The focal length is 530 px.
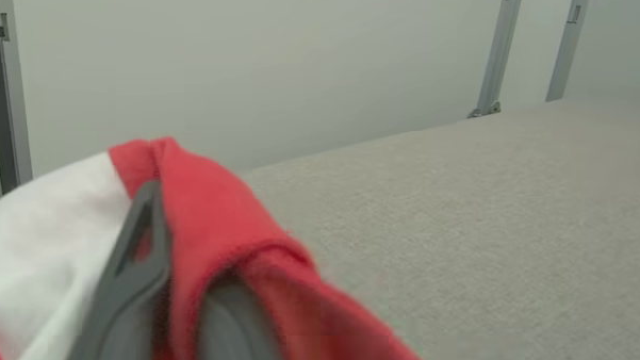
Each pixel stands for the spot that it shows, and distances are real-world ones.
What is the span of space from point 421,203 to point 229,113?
1.691 ft

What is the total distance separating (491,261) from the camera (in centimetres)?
38.9

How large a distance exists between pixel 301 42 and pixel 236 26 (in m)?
0.15

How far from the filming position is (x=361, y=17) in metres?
1.04

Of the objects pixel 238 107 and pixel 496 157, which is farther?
pixel 238 107

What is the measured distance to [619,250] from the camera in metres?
0.41

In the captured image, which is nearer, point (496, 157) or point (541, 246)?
point (541, 246)

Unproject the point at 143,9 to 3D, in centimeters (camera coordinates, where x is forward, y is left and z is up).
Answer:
(70.0, 24.6, 24.4)

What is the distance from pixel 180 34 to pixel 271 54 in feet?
0.63

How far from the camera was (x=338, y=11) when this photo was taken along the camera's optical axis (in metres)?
0.99

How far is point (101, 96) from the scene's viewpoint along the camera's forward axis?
705mm

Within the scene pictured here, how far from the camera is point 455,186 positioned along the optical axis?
0.49m

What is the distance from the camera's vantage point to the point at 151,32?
0.72 meters

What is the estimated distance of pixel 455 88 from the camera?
1.39 metres

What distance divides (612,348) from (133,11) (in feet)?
2.11

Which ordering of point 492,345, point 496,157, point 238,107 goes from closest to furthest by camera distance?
point 492,345 < point 496,157 < point 238,107

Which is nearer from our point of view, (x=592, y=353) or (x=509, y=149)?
(x=592, y=353)

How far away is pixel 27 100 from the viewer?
2.055 ft

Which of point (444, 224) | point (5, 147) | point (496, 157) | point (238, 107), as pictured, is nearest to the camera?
point (444, 224)

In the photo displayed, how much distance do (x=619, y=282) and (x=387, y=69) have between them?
33.14 inches

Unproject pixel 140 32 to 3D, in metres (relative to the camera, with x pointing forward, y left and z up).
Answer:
(0.711, 0.254, 0.214)

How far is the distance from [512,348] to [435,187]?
18.9 cm

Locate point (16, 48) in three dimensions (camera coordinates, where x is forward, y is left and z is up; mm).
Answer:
(590, 380, 169)
